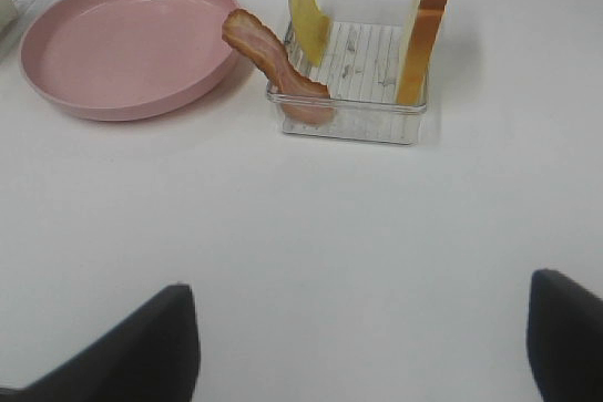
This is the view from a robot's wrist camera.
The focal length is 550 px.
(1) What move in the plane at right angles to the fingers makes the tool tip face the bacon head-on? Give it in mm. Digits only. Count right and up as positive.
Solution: (-80, 17)
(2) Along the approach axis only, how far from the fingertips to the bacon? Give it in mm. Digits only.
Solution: 357
